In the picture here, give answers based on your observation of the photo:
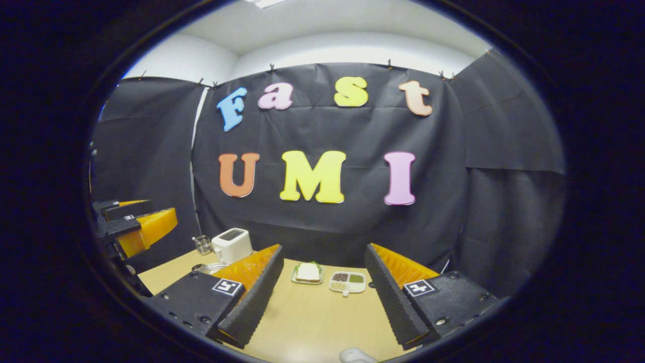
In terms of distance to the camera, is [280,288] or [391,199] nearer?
[280,288]

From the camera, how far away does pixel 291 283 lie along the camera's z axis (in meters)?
0.582

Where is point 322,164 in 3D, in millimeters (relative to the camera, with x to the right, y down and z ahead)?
(-8, -126, 874)

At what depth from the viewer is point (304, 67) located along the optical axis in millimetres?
861

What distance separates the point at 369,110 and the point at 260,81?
82.9cm

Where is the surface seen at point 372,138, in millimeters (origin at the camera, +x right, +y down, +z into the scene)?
(265, -284, 820)

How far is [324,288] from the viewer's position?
1.853ft

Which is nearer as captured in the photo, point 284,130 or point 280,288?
point 280,288

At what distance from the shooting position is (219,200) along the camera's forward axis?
938mm

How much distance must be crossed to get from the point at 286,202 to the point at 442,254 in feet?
3.459

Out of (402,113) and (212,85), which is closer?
(402,113)

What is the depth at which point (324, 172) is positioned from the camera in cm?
87.1

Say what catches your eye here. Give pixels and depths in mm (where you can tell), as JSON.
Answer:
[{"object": "divided dish", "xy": [347, 282], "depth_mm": 587}, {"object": "glass", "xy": [202, 244]}, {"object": "white toaster", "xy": [232, 244], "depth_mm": 648}, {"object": "sandwich", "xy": [307, 273], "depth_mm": 623}]

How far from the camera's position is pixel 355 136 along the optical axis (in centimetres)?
84.5

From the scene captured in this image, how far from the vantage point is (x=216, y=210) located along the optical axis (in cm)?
93.7

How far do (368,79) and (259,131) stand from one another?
79.9 centimetres

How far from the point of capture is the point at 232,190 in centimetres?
92.7

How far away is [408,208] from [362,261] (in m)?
0.438
